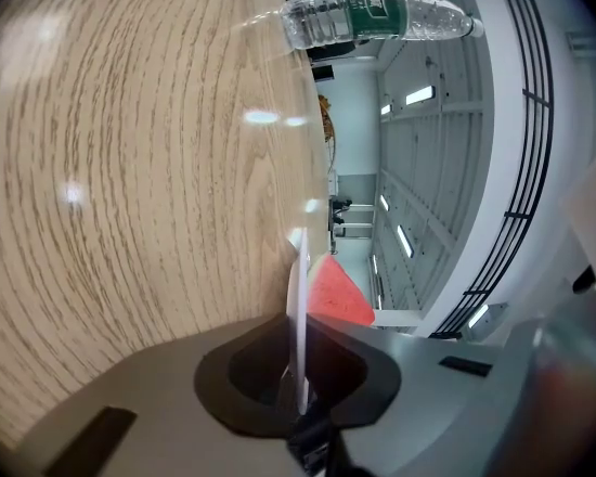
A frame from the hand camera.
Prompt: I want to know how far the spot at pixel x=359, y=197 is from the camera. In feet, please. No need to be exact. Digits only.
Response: 16

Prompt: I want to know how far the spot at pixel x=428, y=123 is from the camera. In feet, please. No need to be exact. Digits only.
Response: 7

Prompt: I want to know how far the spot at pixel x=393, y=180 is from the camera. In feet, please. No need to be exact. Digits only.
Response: 13

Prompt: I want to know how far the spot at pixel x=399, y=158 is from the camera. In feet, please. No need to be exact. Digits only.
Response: 12

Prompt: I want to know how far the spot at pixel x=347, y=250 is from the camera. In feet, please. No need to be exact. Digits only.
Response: 15

